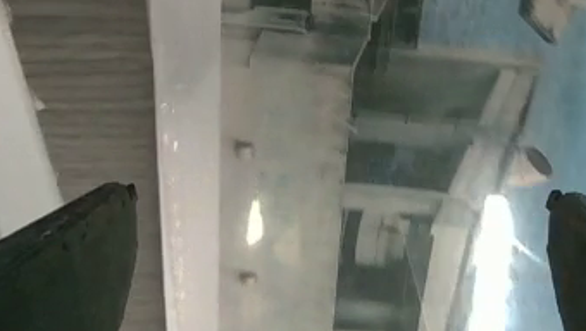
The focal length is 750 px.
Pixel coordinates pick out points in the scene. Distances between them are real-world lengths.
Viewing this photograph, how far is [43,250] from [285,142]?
0.076 metres

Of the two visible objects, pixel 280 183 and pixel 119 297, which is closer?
pixel 119 297

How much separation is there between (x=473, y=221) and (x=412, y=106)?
0.037 meters

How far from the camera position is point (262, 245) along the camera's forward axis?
0.644ft

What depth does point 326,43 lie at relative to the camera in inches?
6.19

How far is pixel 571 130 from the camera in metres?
0.164

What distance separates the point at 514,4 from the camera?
14.6 cm

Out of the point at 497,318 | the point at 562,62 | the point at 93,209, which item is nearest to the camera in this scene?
the point at 93,209

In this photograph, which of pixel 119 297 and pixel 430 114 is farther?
pixel 430 114

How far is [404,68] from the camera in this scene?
158 mm

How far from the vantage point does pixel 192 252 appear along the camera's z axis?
200mm

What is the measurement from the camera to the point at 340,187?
0.181 m

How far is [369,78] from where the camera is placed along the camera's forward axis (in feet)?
0.528

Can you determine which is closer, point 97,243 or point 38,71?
point 97,243

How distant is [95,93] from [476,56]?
86 mm

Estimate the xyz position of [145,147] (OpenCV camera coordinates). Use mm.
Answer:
(-35, -5, 180)

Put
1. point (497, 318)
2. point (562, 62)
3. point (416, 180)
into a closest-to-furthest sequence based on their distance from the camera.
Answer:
1. point (562, 62)
2. point (416, 180)
3. point (497, 318)

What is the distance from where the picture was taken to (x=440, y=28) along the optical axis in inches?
5.97

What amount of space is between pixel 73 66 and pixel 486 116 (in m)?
0.093

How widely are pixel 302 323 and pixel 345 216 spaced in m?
0.042

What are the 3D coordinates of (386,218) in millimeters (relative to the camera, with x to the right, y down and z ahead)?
(24, 13, 186)

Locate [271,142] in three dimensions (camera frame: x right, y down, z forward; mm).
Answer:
(-5, -6, 175)

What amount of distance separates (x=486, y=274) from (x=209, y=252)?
7.3 centimetres
